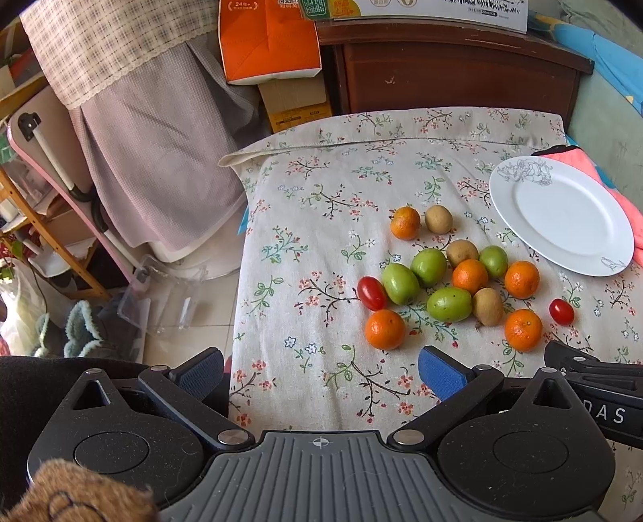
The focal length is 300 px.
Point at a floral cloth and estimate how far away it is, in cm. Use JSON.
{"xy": [326, 184], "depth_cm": 34.4}
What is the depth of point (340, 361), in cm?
21.8
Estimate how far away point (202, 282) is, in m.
0.705
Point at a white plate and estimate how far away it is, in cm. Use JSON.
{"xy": [554, 207], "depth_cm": 26.8}
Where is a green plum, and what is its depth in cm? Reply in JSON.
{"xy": [400, 281], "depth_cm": 22.6}
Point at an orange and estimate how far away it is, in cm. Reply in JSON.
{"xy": [523, 327], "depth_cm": 18.3}
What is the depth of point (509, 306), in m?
0.218
